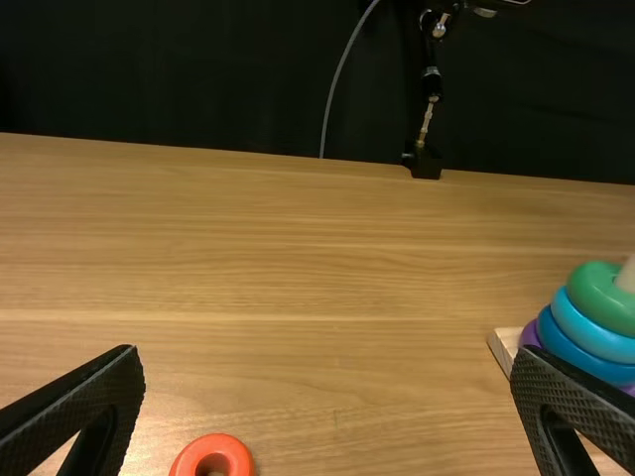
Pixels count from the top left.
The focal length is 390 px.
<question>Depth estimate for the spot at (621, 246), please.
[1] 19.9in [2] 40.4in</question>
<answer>1</answer>
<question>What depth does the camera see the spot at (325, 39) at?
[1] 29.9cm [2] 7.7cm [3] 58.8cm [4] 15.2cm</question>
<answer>3</answer>
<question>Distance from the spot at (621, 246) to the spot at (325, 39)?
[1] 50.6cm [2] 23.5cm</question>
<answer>1</answer>
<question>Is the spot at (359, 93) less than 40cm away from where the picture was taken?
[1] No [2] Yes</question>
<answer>1</answer>
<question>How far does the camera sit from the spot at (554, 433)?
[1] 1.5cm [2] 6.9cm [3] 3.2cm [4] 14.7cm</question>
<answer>2</answer>
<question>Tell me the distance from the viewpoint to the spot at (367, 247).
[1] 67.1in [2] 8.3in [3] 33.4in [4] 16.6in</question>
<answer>4</answer>
